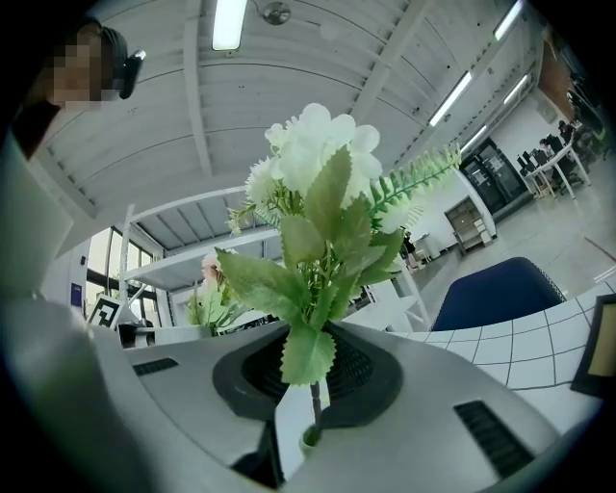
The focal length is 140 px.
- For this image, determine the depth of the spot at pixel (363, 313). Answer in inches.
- 55.1 inches or so.
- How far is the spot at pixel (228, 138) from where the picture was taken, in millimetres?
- Its depth is about 1366 millimetres.
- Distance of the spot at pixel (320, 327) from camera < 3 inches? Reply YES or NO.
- NO.
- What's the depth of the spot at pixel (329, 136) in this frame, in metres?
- Close to 0.096 metres.
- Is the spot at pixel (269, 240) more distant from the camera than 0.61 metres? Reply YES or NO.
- YES.
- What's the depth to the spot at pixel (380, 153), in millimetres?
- 2607 millimetres from the camera.
